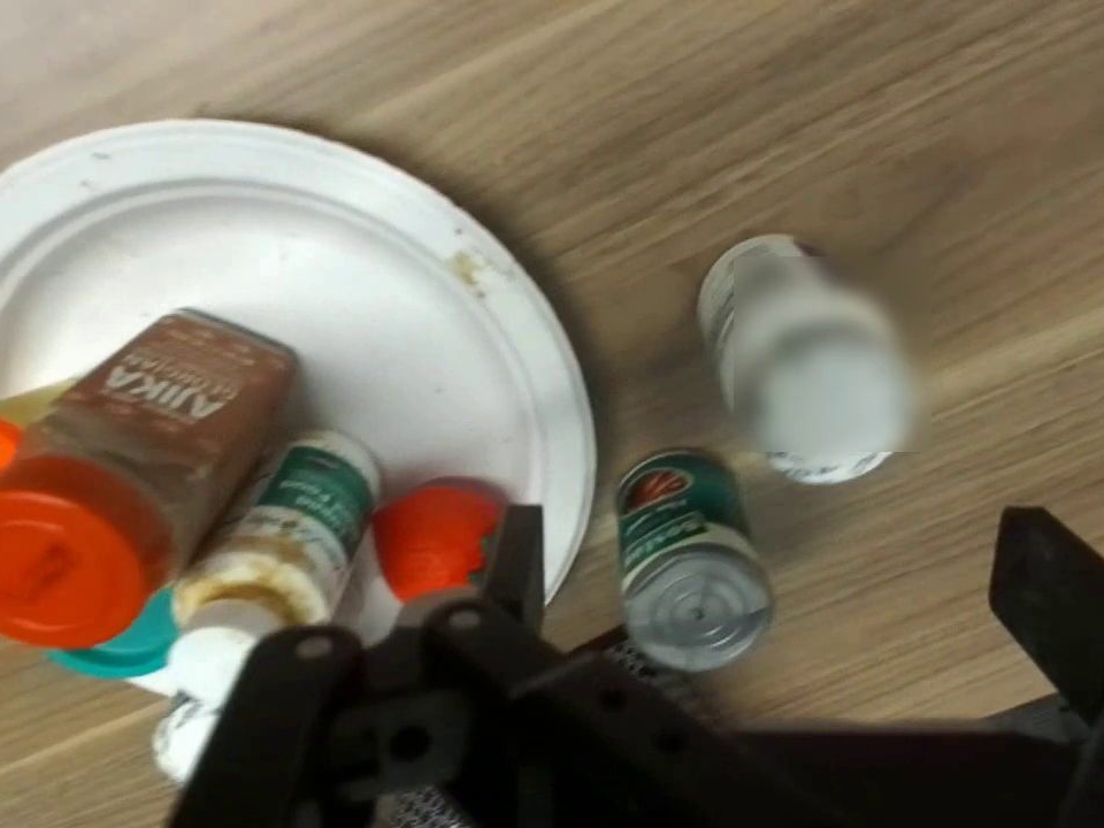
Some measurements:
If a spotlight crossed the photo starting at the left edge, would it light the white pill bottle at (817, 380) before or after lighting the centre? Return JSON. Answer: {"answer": "after"}
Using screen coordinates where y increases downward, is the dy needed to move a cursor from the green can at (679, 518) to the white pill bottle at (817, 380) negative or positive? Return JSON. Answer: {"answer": "negative"}
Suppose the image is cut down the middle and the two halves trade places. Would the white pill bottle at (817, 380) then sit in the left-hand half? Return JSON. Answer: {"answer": "yes"}
